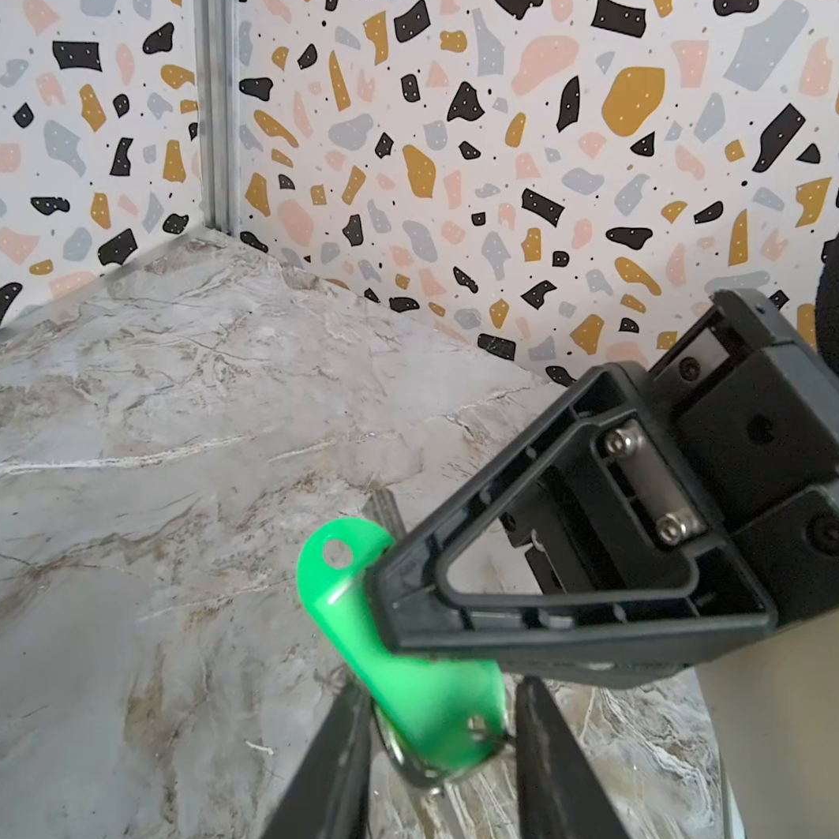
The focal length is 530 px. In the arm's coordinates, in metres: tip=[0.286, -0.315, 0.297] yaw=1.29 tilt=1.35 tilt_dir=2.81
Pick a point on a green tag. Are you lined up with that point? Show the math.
Green tag: at (441, 700)
Going straight down, the gripper lands at: (433, 719)
Offset right in the picture ≈ 0.001 m
Offset up in the picture ≈ 0.002 m
Picture right, in the arm's axes = (cos(yaw), sin(yaw)) = (cos(1.29), sin(1.29)) = (0.277, 0.961)
Picture up, in the arm's axes = (-sin(yaw), cos(yaw)) = (-0.961, 0.277)
Move = offset right × picture right + offset up × picture up = 0.001 × (0.277, 0.961) + 0.002 × (-0.961, 0.277) = (-0.002, 0.002) m
New position = tip + move = (0.286, -0.315) + (-0.002, 0.002) = (0.284, -0.313) m
Length of the move = √((-0.002)² + 0.002²) = 0.003 m
Lined up (within 0.02 m)? 0.003 < 0.02, so yes
